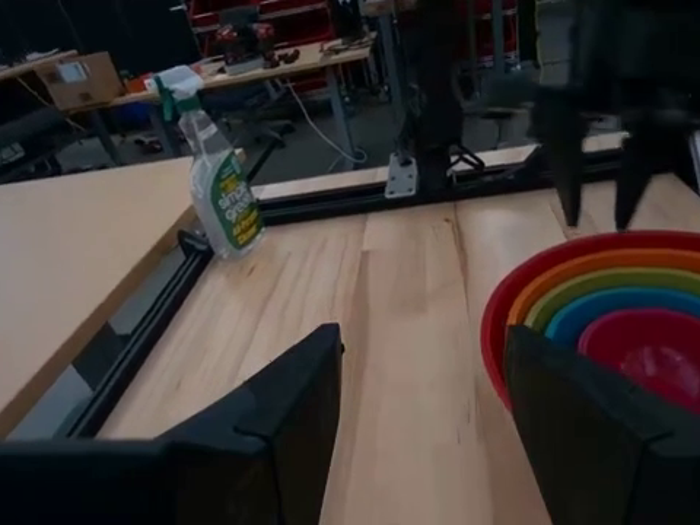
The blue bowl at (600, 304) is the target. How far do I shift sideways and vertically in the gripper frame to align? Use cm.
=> Right 16.3 cm, down 10.8 cm
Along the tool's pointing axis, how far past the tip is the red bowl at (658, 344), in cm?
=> About 23.8 cm
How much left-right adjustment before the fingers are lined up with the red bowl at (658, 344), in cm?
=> Right 20.4 cm
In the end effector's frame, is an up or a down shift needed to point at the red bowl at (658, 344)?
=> Down
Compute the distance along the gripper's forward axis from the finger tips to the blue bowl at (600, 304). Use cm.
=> About 26.4 cm
